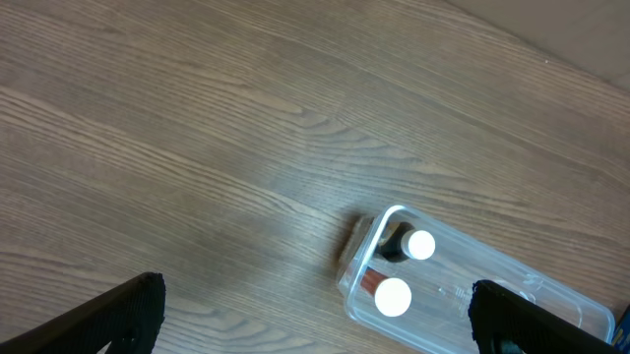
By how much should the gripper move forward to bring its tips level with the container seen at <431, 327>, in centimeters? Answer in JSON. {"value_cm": 23}
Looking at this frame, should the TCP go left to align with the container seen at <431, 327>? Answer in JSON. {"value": false}
